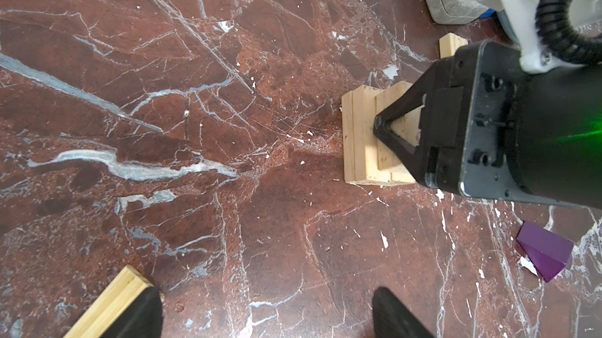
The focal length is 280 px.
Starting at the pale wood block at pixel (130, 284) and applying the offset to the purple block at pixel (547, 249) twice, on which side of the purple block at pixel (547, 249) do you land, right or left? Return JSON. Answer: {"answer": "right"}
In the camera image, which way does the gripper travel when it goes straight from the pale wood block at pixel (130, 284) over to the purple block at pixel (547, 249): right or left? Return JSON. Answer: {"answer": "right"}
